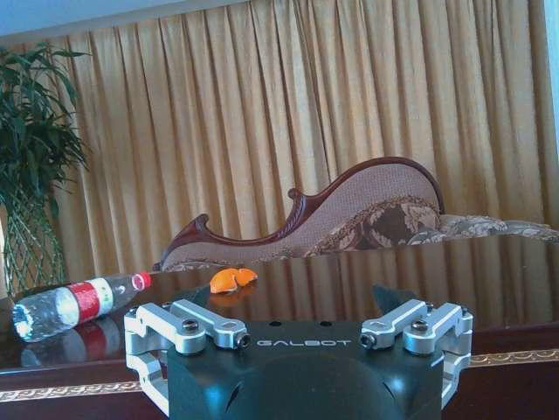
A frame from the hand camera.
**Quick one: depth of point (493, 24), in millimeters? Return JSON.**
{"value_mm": 2331}

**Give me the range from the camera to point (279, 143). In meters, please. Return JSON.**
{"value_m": 2.46}

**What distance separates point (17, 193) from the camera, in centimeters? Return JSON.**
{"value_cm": 193}

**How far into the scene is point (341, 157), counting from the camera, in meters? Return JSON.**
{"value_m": 2.49}

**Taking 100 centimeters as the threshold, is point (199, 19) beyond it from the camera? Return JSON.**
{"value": true}

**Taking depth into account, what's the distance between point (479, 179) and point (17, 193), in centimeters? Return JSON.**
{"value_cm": 295}

